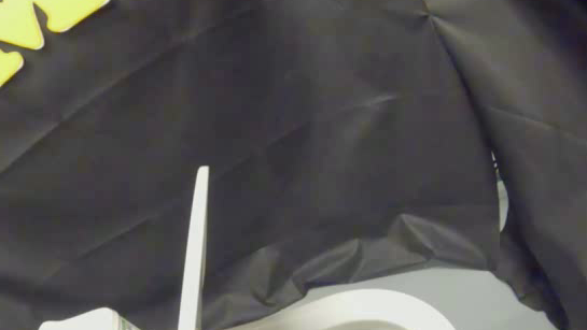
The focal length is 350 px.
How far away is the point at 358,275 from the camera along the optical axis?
1155mm

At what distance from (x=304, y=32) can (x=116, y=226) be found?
85.1cm

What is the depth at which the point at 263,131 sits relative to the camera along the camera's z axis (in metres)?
0.981

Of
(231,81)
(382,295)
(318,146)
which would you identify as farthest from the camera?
(318,146)

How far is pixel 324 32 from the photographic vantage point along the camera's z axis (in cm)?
90.8

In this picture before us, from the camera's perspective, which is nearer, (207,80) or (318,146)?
(207,80)

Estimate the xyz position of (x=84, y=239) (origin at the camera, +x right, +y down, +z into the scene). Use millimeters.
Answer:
(-626, 240, 887)

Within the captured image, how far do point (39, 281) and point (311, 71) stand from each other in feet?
3.825

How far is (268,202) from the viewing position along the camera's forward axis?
1086 mm

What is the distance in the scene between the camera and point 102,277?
0.959 metres

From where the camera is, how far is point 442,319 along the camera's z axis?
454 millimetres

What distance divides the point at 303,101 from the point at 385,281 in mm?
667

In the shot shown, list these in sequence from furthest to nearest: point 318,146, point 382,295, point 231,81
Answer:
point 318,146
point 231,81
point 382,295

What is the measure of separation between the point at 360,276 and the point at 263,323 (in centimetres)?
68.8

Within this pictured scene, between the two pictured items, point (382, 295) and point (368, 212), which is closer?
point (382, 295)

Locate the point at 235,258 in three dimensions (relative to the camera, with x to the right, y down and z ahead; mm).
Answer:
(-194, 365, 1131)

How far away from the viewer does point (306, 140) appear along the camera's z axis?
1041 millimetres

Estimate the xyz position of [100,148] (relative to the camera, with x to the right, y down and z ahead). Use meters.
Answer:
(-0.491, -0.070, 0.814)

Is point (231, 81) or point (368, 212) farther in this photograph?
point (368, 212)

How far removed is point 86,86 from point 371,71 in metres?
0.744

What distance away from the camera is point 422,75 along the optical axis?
0.876 meters

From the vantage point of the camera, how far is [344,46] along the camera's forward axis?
910 millimetres

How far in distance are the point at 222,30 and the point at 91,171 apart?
56.4 cm
